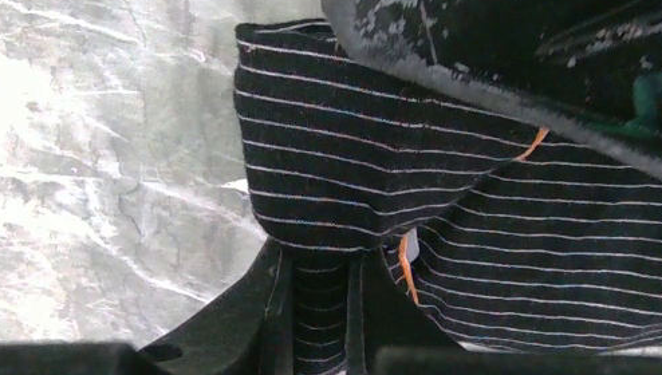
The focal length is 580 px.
Measure how far the spot at pixel (x=591, y=79) and the underwear at (x=575, y=253) are from each other. No need to be exact. Answer: approximately 0.08 metres
What's the depth of the underwear at (x=575, y=253) in this frame? No need to be exact. Answer: approximately 0.15 metres
Which is further into the scene, the spot at pixel (x=487, y=48) or the spot at pixel (x=131, y=272)? Answer: the spot at pixel (x=131, y=272)
